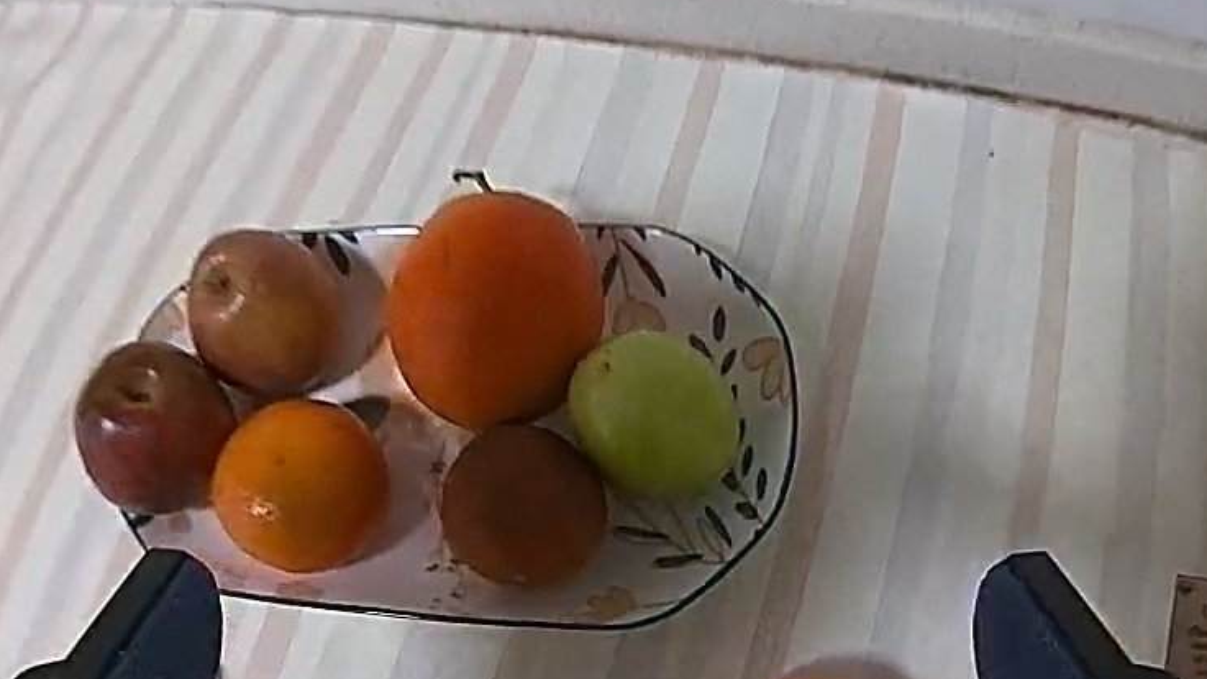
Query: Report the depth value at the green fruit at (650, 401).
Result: Looks like 32.3 centimetres.
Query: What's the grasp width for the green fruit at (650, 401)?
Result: Just about 5.1 centimetres.
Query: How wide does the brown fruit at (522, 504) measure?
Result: My estimate is 5.4 centimetres.
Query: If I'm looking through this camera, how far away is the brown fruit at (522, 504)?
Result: 32.2 centimetres or so.
